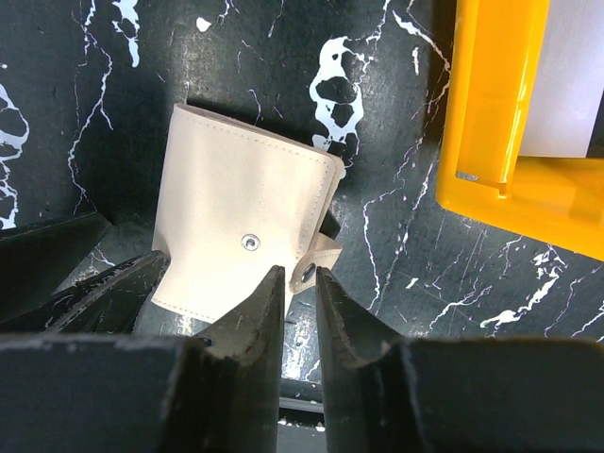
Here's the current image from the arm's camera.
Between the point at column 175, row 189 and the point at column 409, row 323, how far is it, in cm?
15 cm
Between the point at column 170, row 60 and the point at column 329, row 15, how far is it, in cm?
7 cm
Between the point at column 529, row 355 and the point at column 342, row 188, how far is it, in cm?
15 cm
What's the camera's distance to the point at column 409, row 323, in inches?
9 in
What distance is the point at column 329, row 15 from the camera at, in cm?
15 cm
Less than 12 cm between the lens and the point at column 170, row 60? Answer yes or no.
no
